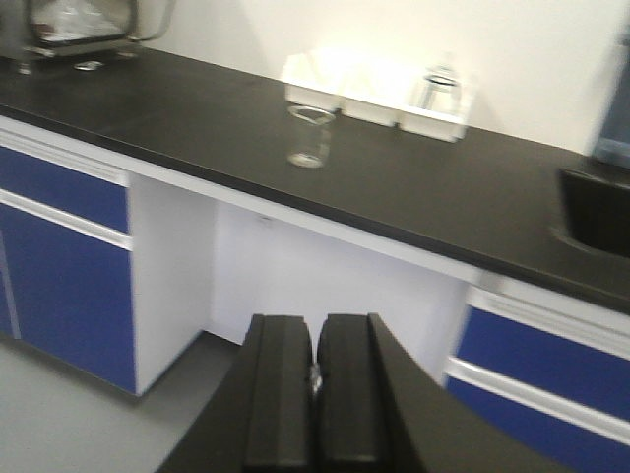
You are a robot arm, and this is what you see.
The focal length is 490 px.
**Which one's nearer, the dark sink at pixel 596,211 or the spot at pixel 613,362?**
The closer one is the spot at pixel 613,362.

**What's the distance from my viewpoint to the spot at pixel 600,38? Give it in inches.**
Maybe 46.6 in.

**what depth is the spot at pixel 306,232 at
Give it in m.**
About 1.240 m.

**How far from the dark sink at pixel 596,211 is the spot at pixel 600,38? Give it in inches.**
I'd say 16.7 in.

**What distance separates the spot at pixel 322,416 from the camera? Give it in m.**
It's about 0.086 m away.

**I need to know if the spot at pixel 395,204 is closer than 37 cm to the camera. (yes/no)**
No.

